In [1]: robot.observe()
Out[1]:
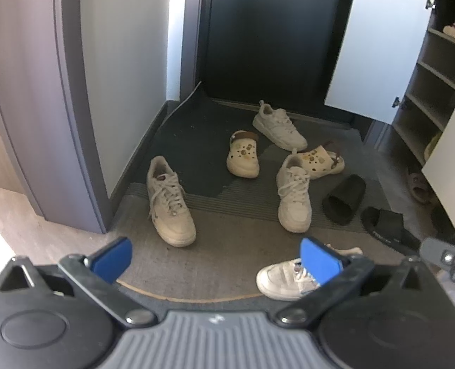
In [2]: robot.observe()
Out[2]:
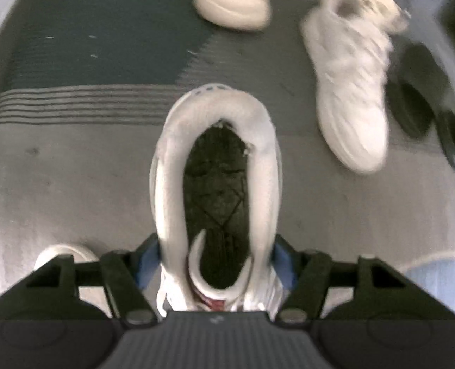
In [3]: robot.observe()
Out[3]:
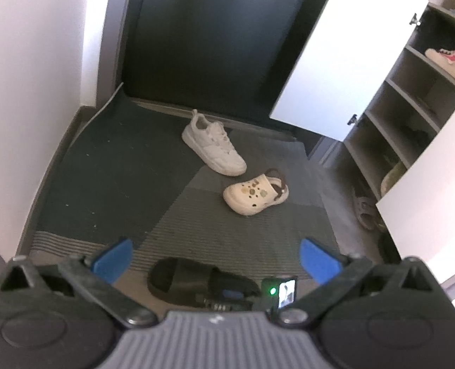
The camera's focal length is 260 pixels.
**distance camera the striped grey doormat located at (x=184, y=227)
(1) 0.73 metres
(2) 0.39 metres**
1

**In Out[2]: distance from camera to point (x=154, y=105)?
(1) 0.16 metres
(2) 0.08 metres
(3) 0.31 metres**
3

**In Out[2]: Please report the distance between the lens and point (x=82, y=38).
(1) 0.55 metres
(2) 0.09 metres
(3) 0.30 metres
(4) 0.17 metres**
3

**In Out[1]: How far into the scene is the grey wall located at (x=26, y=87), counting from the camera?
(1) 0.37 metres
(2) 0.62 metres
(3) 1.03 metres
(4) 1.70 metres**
1

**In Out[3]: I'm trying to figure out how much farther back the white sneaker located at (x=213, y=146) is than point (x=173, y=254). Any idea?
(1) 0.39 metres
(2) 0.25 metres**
2

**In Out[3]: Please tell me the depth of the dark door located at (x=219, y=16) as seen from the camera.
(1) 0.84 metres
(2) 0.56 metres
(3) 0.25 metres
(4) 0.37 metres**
1

